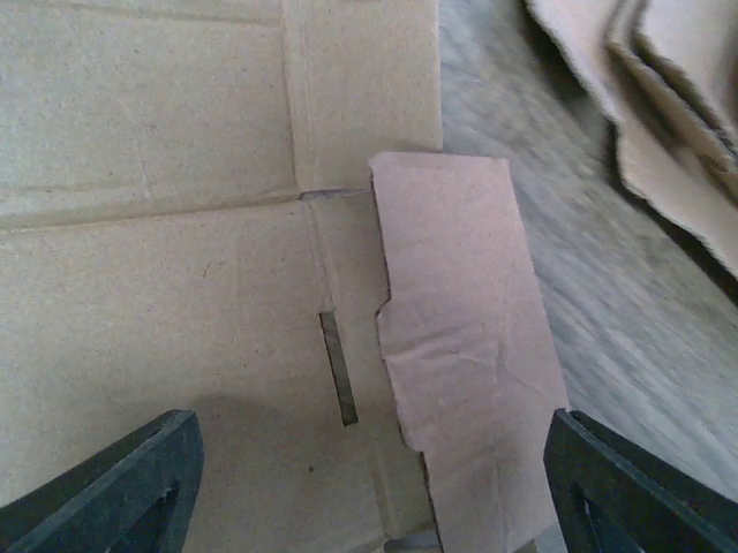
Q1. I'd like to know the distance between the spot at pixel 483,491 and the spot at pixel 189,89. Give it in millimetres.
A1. 131 mm

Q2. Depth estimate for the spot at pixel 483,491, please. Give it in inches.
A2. 4.8 in

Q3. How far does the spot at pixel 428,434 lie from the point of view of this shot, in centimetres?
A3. 10.8 cm

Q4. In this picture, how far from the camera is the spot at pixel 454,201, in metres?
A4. 0.124 m

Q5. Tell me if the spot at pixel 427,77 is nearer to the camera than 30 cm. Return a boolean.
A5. True

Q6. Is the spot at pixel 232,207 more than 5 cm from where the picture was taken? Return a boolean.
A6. True

